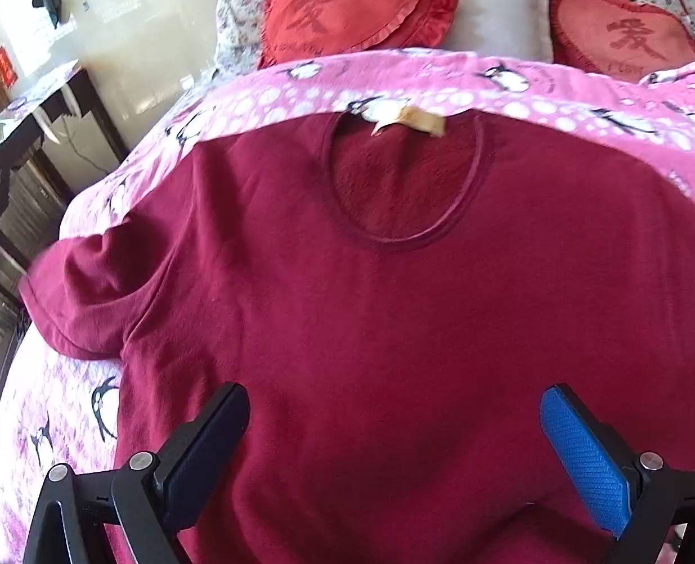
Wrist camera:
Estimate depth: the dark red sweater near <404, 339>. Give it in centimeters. I'd estimate 16.9 centimeters.
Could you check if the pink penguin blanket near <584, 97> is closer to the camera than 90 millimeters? No.
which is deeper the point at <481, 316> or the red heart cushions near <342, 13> It would be the red heart cushions near <342, 13>.
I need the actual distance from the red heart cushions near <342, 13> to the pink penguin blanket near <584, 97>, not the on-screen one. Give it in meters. Roughly 0.463 meters in a straight line.
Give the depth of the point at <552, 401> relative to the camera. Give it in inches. 3.6 inches, roughly.
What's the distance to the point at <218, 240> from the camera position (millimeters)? I'd say 221 millimeters.
